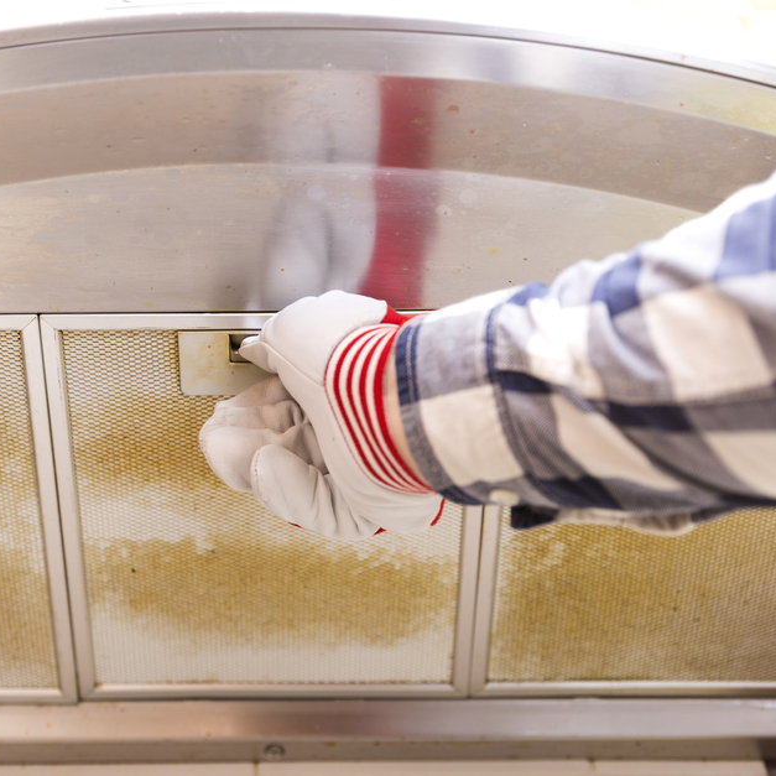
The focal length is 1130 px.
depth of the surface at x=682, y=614 About 795 millimeters.
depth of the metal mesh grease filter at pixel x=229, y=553 About 771 millimeters.
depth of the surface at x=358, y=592 About 788 millimeters.
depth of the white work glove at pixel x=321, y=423 About 592 millimeters.
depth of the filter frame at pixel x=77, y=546 About 768 millimeters.
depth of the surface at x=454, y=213 About 656 millimeters.
